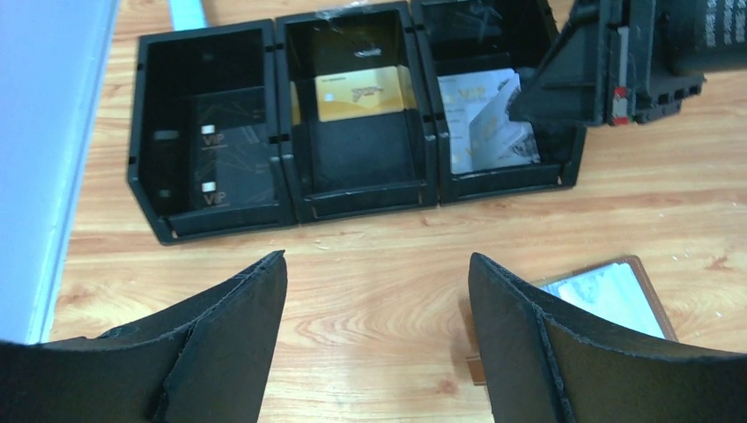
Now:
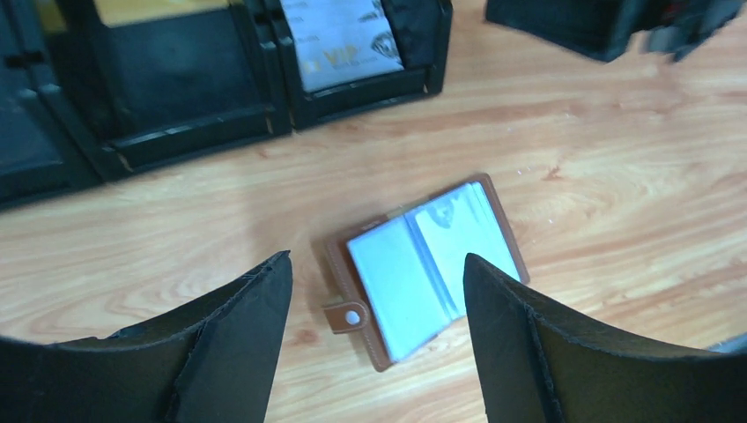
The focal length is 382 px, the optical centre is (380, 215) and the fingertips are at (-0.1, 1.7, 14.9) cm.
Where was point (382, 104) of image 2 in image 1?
[520, 190]
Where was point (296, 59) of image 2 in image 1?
[449, 149]
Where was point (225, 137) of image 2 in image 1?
[385, 203]
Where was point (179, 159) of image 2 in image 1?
[348, 214]
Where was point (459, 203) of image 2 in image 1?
[605, 281]
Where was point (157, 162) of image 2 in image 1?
[334, 214]
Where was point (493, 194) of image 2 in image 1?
[644, 277]
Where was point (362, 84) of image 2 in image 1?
[501, 171]
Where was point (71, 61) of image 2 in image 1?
[299, 142]
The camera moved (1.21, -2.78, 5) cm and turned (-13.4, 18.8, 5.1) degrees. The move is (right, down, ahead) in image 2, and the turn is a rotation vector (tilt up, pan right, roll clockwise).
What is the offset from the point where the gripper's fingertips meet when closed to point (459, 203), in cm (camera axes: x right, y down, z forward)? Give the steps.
In image 1: (605, 281)
Lens distortion: small
Without the rotation = (605, 281) rotated by (13.4, -18.8, -5.1) degrees = (458, 175)
Disparity in y = 175 - 203 = -28 px
Pixels from centre = 175 - 215 = -40 px
Depth = (focal length * move down - pixels from centre * move ahead) / disparity = (382 * (-2.78) - (-40) * 5) / (-28) = (-1061.96 - (-200)) / (-28) = -861.96 / (-28) = 30.8 cm
Right of the camera = (x - centre x) * depth / focal length = (459 - 380) * 30.8 / 382 = 6.4 cm
Down from the camera = (y - centre y) * depth / focal length = (203 - 215) * 30.8 / 382 = -1.0 cm
Offset = (right, down, depth) - fingertips = (6.4, -1.0, 30.8) - (-0.1, 1.7, 14.9) = (6.5, -2.7, 15.9) cm
Between the fingers? no
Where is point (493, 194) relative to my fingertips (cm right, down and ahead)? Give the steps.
In image 1: (644, 277)
Lens distortion: small
Without the rotation = (644, 277) rotated by (13.4, -18.8, -5.1) degrees = (488, 169)
Disparity in y = 169 - 194 = -25 px
Pixels from centre = 169 - 215 = -46 px
Depth = (focal length * move down - pixels from centre * move ahead) / disparity = (382 * (-2.78) - (-46) * 5) / (-25) = (-1061.96 - (-230)) / (-25) = -831.96 / (-25) = 33.3 cm
Right of the camera = (x - centre x) * depth / focal length = (493 - 380) * 33.3 / 382 = 9.9 cm
Down from the camera = (y - centre y) * depth / focal length = (194 - 215) * 33.3 / 382 = -1.8 cm
Offset = (right, down, depth) - fingertips = (9.9, -1.8, 33.3) - (-0.1, 1.7, 14.9) = (10.0, -3.5, 18.4) cm
Between the fingers? no
